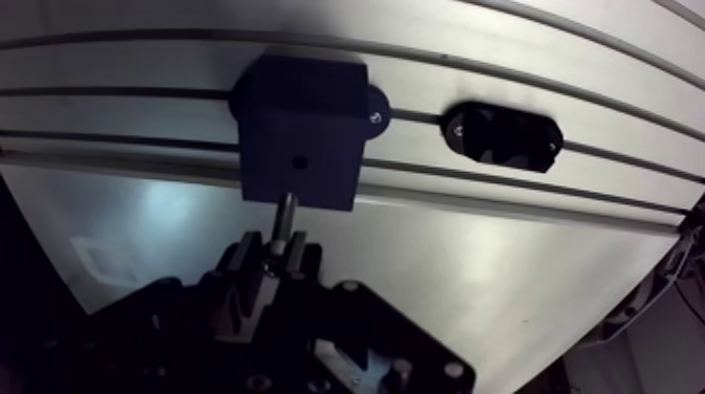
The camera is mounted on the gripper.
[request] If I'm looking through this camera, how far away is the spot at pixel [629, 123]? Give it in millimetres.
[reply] 281 millimeters
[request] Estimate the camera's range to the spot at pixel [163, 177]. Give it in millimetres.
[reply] 325 millimeters
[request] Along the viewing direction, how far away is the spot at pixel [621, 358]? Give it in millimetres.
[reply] 2099 millimeters
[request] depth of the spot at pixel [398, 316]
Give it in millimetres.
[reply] 115 millimeters
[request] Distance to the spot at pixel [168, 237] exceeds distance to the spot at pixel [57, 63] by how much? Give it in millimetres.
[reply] 135 millimeters
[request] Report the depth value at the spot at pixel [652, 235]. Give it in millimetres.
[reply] 365 millimeters
